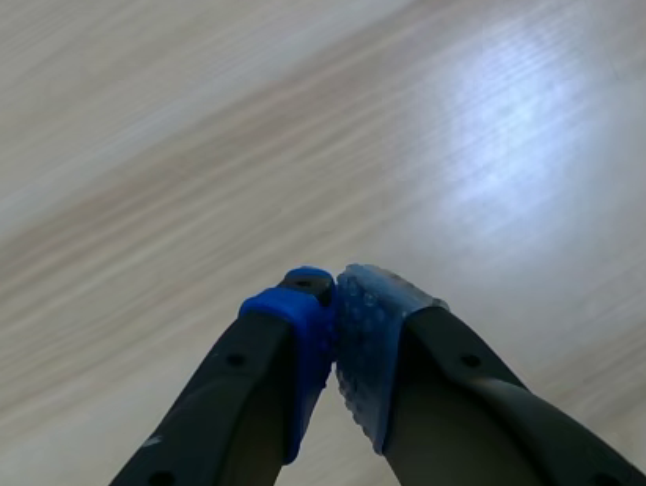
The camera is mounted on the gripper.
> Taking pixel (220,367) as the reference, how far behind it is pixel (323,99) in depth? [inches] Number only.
5.5
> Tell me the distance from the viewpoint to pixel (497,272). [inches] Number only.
7.6
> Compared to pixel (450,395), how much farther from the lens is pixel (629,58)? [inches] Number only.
4.9
